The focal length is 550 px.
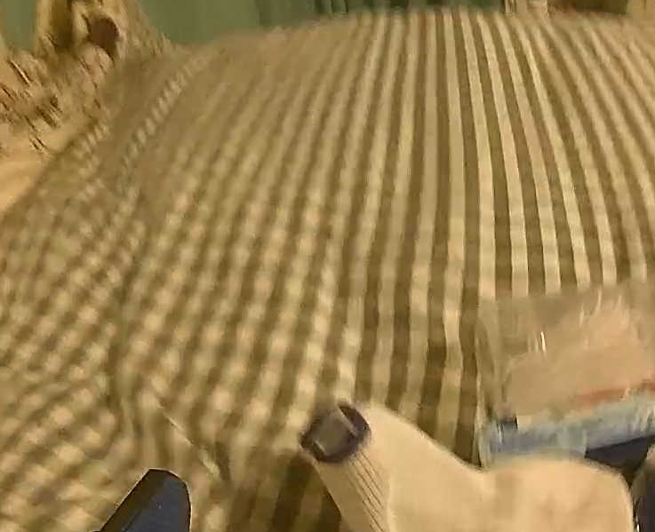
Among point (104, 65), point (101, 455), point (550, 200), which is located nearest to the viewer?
point (101, 455)

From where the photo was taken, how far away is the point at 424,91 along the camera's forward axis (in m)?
0.438

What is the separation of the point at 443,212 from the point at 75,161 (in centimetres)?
31.0

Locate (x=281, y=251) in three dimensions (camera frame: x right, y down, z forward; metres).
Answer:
(-0.028, -0.009, 0.328)

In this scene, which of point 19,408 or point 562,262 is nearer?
point 19,408

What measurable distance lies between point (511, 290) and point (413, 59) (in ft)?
0.977

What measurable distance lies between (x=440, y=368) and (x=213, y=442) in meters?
0.114

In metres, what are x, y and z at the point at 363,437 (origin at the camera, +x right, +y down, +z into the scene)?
(0.011, 0.054, 0.167)

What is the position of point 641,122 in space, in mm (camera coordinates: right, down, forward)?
(237, -119, 364)

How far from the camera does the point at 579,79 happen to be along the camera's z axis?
16.56 inches

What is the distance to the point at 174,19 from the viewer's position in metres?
1.123

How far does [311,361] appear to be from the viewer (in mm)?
272

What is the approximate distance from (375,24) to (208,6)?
33.11 inches

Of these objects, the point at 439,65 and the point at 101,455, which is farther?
the point at 439,65

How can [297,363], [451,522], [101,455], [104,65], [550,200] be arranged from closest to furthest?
[451,522] < [101,455] < [297,363] < [550,200] < [104,65]

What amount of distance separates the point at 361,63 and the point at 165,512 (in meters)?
0.473

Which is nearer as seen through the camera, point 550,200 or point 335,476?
point 335,476

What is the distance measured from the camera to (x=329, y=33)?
585mm

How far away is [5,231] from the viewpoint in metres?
0.371

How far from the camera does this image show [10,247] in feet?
1.183

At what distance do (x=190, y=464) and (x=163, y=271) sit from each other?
139 mm

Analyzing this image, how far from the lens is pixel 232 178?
386 mm

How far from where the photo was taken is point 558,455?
17.7 centimetres
